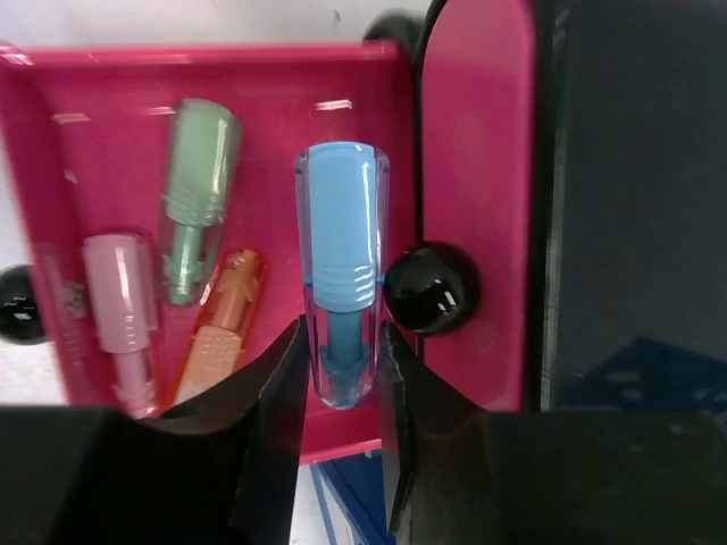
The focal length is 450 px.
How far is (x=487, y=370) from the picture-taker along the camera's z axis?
142mm

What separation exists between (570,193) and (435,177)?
0.165 ft

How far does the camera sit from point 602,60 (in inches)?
4.33

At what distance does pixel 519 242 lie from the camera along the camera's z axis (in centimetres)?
12.1

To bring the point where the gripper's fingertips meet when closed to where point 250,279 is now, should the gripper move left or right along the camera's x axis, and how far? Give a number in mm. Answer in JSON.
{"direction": "left", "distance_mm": 43}

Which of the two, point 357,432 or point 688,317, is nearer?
point 688,317

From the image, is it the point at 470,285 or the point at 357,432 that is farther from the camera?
the point at 357,432

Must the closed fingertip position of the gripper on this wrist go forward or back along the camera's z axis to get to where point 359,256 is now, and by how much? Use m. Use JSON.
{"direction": "back", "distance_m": 0.027}

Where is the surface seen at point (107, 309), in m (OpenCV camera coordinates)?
(-0.100, 0.012, 0.171)

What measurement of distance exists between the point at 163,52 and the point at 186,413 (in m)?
0.131

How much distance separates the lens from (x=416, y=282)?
130 mm

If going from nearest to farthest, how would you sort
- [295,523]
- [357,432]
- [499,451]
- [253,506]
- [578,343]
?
[499,451] < [253,506] < [578,343] < [357,432] < [295,523]

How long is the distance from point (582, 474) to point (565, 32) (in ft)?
0.355

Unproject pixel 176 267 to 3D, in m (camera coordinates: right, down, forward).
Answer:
(-0.077, -0.005, 0.181)

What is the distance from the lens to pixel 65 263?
16.4cm

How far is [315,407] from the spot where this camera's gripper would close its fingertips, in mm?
86

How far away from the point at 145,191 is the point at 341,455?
142 mm

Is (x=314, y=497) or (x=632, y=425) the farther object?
(x=314, y=497)

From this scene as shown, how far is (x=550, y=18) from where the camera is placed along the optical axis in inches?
4.10

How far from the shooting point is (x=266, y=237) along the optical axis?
0.198m

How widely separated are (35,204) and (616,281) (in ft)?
0.617

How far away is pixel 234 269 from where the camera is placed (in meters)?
0.193

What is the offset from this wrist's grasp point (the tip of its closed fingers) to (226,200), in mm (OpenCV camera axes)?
(-51, -50, 36)

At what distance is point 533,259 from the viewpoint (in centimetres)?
12.0

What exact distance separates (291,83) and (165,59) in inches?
1.89

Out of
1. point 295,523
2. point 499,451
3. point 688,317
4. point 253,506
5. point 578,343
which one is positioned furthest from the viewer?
point 295,523

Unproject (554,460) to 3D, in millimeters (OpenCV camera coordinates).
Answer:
(14, 13, 32)
